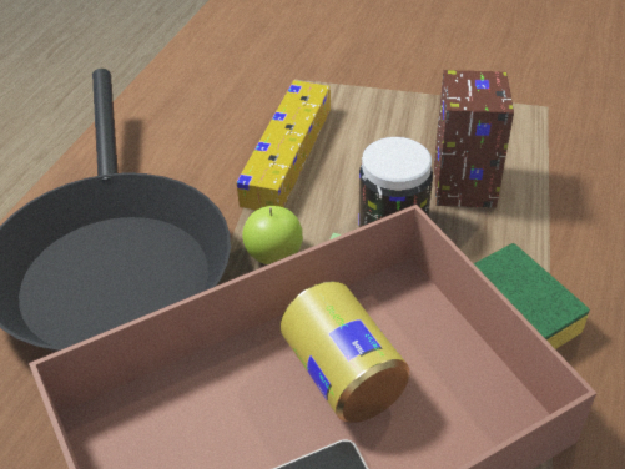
> Given 80 centimetres, is the surface at <553, 5> nearer the camera than that?
no
> How much farther away does the box @ <472, 137> sit than the can @ <344, 352>?
~16.2 centimetres
> Tell me the distance between the camera and the surface at <167, 155>.
~96.7 centimetres
> Distance between the can @ <344, 352> and the box @ <472, 137> please
~29.3 centimetres
